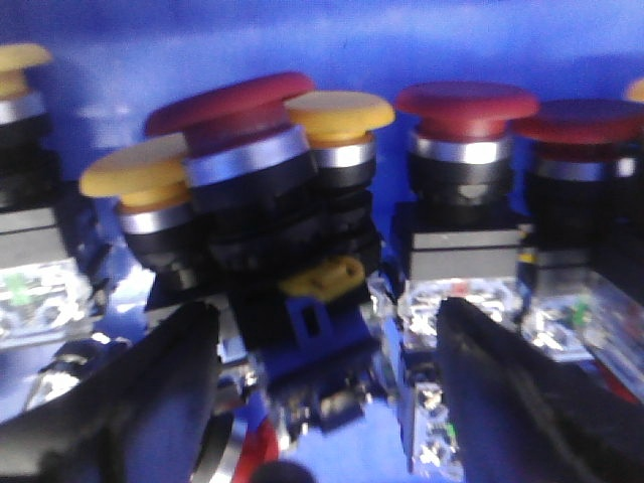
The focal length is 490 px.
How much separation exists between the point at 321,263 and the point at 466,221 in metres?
0.055

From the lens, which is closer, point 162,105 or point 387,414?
point 162,105

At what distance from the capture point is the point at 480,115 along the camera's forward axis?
0.412 ft

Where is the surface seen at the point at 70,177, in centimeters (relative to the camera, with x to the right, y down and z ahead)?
(-7.6, -1.3, 15.2)

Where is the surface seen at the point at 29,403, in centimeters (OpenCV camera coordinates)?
(-9.0, 5.6, 15.4)

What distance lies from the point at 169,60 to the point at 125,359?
92 mm

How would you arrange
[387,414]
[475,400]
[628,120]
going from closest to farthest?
[475,400] → [628,120] → [387,414]

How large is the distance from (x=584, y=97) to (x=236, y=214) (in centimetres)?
12.2

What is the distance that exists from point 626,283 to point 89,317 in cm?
14.6

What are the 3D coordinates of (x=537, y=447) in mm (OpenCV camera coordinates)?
(31, 33, 73)

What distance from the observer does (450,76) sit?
0.154 m

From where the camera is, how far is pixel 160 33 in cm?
14.1

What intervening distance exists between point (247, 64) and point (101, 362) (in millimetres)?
101

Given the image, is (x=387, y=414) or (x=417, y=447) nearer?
(x=417, y=447)

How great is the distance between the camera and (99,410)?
70 millimetres

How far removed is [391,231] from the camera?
15.9 cm

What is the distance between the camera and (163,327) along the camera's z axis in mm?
99

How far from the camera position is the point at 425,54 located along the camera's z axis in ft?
0.495

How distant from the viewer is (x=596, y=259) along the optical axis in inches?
5.66

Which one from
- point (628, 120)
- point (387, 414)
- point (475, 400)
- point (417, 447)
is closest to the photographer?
point (475, 400)

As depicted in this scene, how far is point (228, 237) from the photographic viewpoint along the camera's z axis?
105 mm

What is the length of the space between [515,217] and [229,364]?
3.60 inches

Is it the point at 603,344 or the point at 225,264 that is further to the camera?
the point at 603,344
